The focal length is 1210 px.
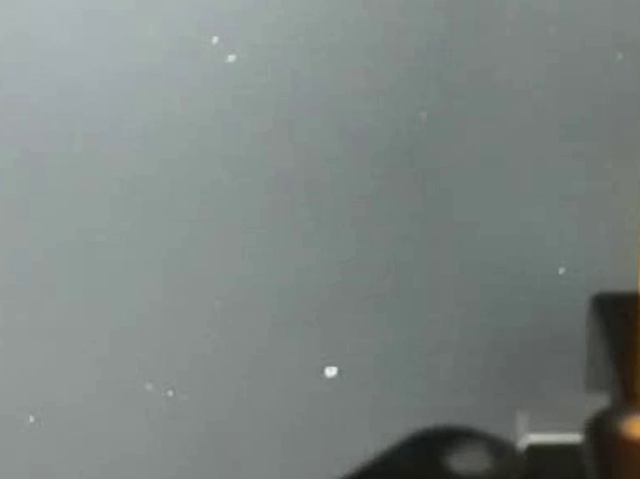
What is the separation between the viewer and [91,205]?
0.267 meters

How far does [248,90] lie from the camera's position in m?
0.256

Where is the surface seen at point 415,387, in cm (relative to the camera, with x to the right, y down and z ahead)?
(2.1, 3.2, 26.3)

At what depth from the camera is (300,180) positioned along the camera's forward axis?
259mm

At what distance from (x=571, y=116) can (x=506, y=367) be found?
0.056m

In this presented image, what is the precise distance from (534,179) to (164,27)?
0.273 feet

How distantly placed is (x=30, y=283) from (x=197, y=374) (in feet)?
0.135

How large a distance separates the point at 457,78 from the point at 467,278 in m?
0.042

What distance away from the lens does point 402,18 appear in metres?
0.248

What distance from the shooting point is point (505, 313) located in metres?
0.257

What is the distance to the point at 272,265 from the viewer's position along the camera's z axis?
0.263m

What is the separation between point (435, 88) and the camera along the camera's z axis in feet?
0.820

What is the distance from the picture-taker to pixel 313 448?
270 mm

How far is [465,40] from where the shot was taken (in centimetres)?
24.7

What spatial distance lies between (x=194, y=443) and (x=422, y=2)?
109 millimetres

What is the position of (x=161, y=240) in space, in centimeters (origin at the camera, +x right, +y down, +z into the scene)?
(-3.3, 0.0, 26.6)

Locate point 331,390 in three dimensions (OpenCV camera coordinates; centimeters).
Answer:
(0.3, 3.3, 26.7)
